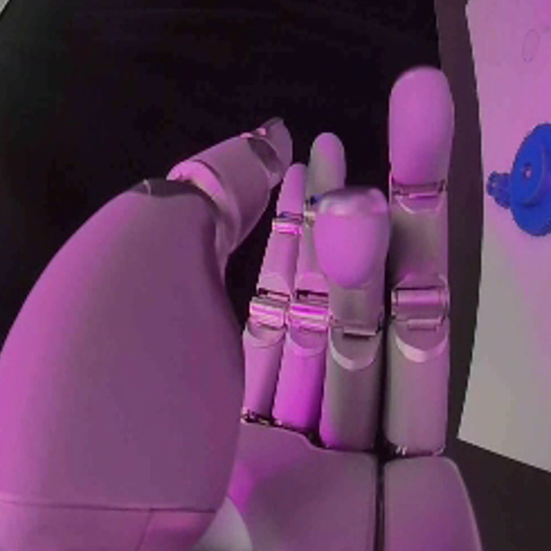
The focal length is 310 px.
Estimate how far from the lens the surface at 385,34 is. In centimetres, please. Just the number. 68
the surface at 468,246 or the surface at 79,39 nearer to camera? surface at 468,246
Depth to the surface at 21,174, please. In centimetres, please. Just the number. 62
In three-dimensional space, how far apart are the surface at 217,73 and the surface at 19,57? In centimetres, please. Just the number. 78
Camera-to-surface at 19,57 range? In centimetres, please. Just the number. 70
